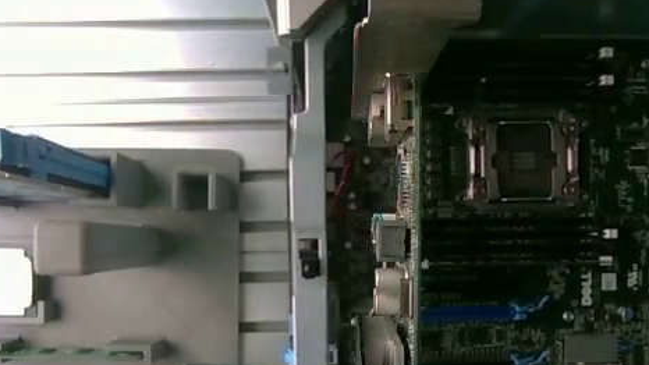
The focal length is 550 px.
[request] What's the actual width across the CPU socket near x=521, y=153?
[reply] It measures about 9 centimeters.
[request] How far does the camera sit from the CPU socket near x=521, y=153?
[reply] I'd estimate 42 centimeters.
